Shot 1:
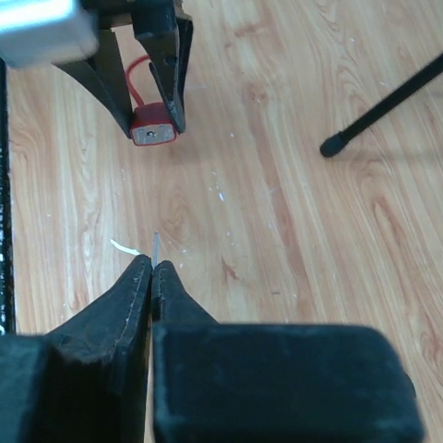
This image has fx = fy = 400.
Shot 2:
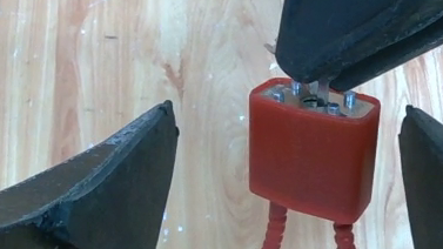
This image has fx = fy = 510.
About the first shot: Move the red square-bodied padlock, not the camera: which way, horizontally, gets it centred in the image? right
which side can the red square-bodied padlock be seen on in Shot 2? right
